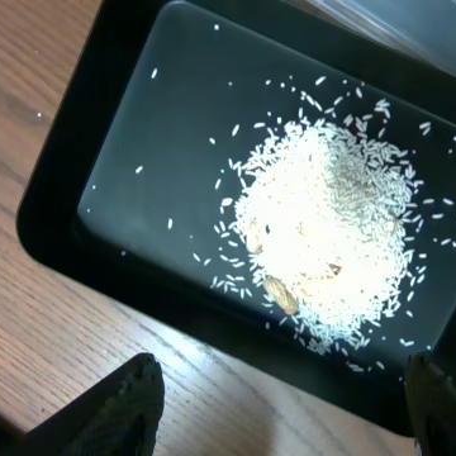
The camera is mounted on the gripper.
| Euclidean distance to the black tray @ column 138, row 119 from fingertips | 21.6 centimeters |
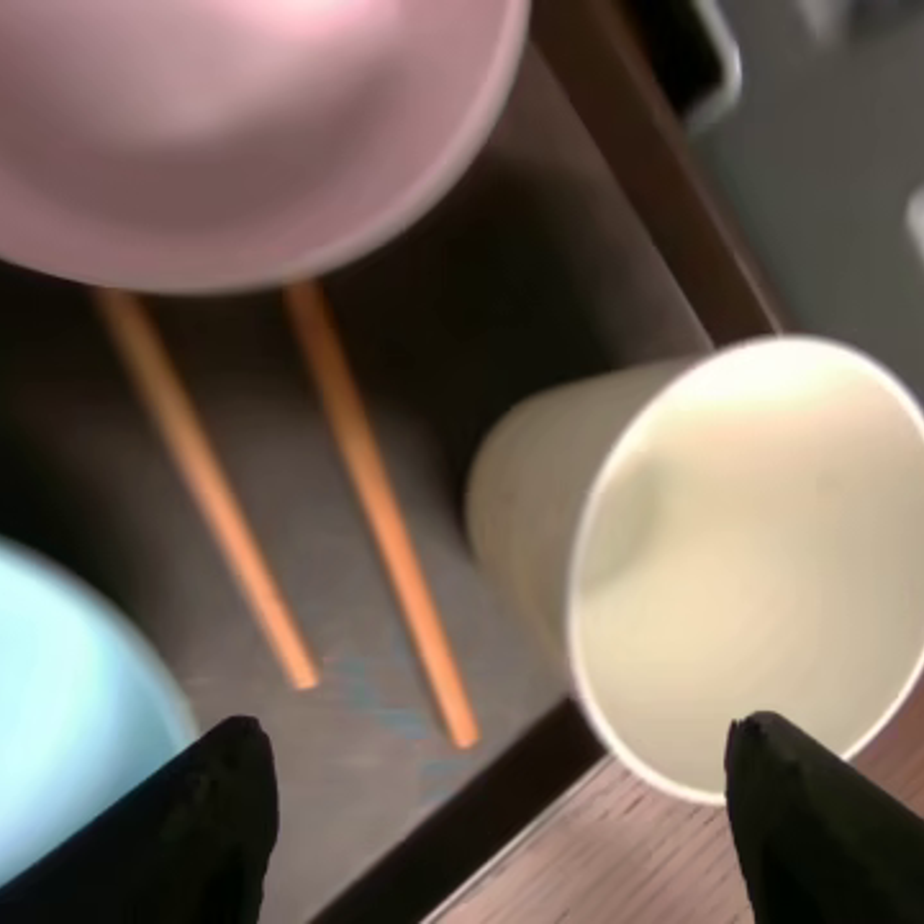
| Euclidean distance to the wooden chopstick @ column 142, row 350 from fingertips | 12.1 centimeters |
